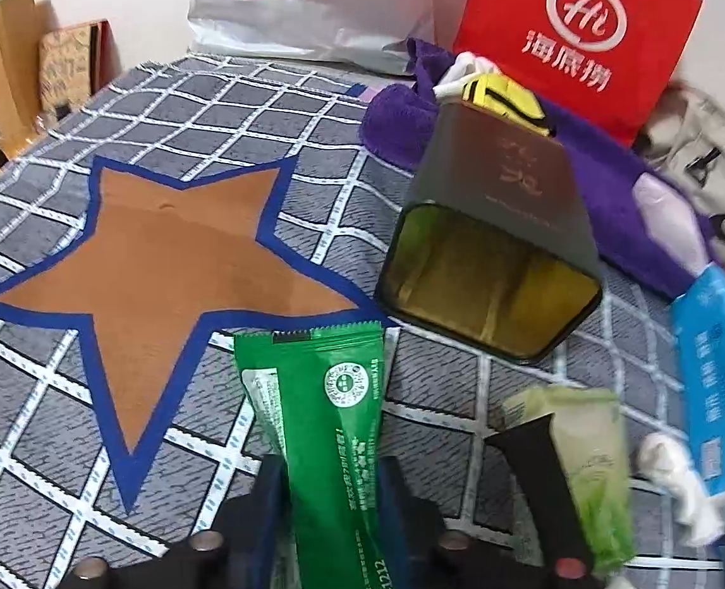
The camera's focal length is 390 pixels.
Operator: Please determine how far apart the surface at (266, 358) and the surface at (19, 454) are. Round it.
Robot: 11 centimetres
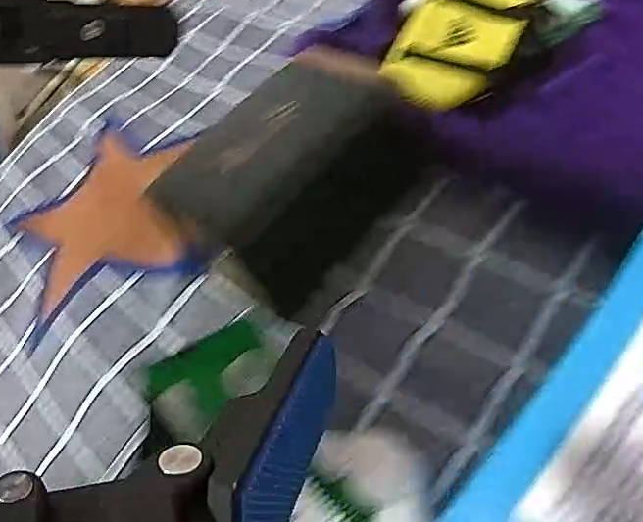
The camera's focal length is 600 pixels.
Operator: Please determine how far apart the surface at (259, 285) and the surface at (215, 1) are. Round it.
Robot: 36 centimetres
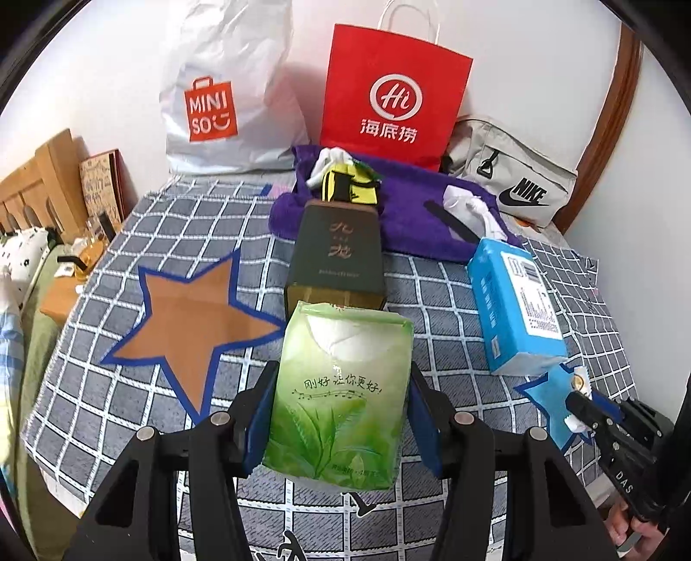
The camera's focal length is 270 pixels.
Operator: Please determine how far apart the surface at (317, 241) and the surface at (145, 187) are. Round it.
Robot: 67 centimetres
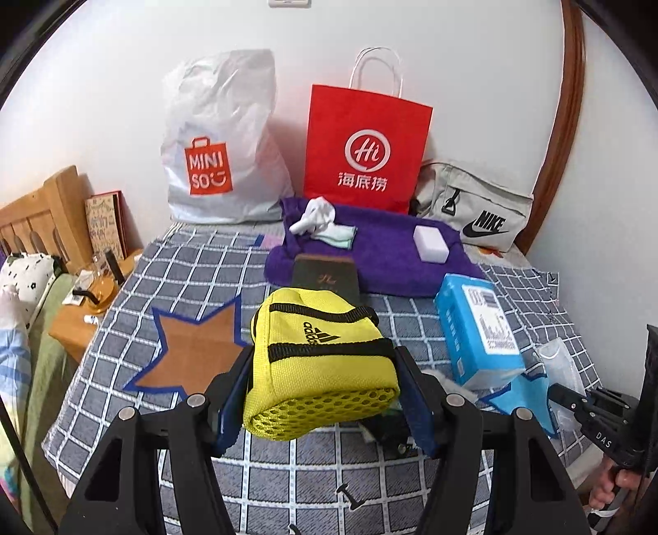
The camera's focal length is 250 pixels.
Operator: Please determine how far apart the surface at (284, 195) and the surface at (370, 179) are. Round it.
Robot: 17 centimetres
